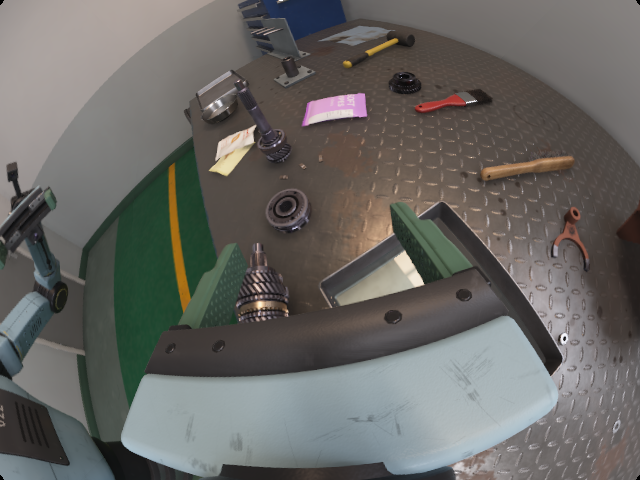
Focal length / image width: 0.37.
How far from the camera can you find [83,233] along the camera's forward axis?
1.816 m

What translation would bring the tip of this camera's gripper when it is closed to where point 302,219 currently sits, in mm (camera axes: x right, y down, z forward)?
(-26, -32, 248)

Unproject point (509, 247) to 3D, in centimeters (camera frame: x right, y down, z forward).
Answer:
(29.2, 1.2, 28.8)

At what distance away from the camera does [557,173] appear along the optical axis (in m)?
0.300

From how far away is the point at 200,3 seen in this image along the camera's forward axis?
1015mm

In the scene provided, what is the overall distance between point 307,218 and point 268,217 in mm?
68

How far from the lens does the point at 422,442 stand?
0.029 m

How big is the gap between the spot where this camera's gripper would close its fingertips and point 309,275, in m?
0.222

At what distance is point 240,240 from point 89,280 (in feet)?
9.022

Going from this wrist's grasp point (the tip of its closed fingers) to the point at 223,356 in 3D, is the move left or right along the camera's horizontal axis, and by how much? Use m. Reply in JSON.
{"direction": "left", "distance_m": 0.024}

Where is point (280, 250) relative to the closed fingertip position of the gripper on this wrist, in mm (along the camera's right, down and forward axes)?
(-63, 20, 249)

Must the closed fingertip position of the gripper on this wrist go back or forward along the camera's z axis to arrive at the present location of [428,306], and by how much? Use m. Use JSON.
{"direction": "back", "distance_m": 0.096}

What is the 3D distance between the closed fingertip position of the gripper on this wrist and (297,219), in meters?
0.240

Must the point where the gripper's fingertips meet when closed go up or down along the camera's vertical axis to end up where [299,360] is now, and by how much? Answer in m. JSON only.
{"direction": "down", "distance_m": 0.032}

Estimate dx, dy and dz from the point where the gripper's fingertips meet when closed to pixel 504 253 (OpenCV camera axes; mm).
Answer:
(284, 23, 135)

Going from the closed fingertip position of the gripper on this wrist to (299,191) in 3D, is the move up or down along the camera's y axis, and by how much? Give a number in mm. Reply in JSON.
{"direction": "up", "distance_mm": 83}

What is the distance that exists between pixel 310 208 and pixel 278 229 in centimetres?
6.6

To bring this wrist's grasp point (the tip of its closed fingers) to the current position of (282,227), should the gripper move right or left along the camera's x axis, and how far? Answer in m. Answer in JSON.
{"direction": "left", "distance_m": 0.059}

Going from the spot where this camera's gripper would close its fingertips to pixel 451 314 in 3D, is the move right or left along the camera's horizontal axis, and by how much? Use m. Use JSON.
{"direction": "right", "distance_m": 0.037}

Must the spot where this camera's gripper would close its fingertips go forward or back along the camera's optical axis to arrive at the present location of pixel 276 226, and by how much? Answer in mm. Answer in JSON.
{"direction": "forward", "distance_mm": 243}
